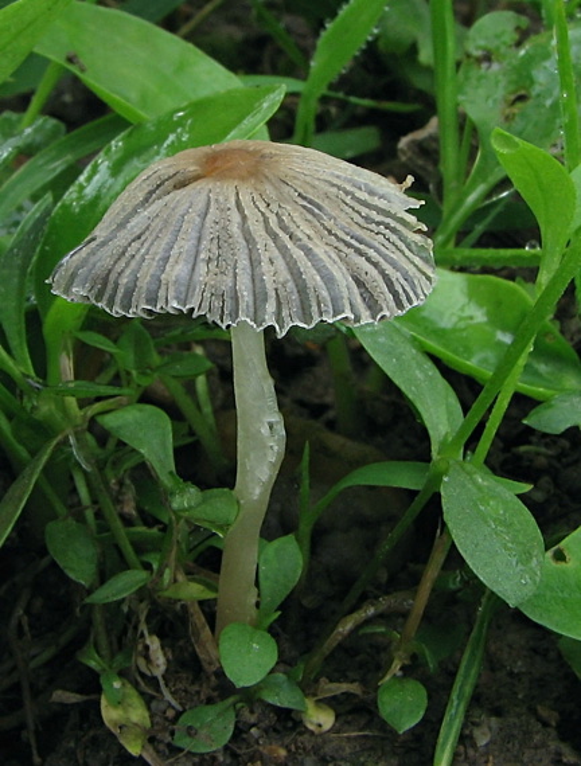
**Question:** distance camera the wet leaf at (492,532)
No need to be exact.
**Answer:** Approx. 16 cm.

**Question:** Could you figure out which of the mushroom at (256,281) and the broad green leaf at (139,157) is farther away?
**Answer:** The broad green leaf.

**Question:** Is the surface at (347,508) nearer the camera than the surface at (108,235) is? True or false?
**Answer:** False.

**Question:** Say the depth of the mushroom stem at (249,475). No need to be exact.
**Answer:** Approx. 17 cm.

**Question:** Depth reading at the surface at (542,469)? No need to be exact.
**Answer:** Approx. 20 cm.

